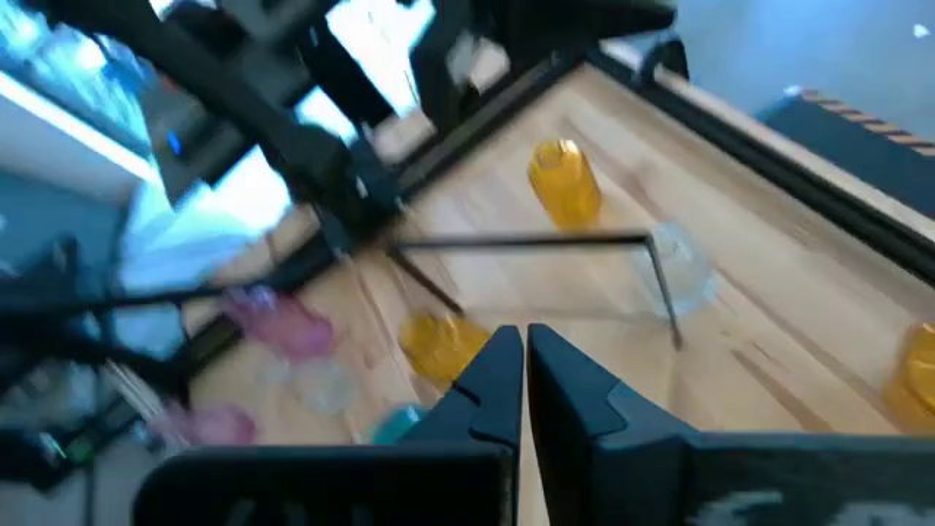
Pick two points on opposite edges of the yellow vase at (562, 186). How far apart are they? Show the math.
Physical size ≈ 5.8 cm
Edges: (537, 196), (592, 175)
Size in the image = √((592 − 537)² + (196 − 175)²) = 59 px
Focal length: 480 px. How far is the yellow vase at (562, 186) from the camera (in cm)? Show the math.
Depth = focal length × physical size ÷ size in the image = 480 × 5.8 ÷ 59 = 47.2 cm
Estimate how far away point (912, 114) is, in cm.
122.7
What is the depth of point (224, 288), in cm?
61.3
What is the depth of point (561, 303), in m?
0.49
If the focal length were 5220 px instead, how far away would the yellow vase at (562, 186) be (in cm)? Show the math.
Depth = focal length × physical size ÷ size in the image = 5220 × 5.8 ÷ 59 = 513.2 cm
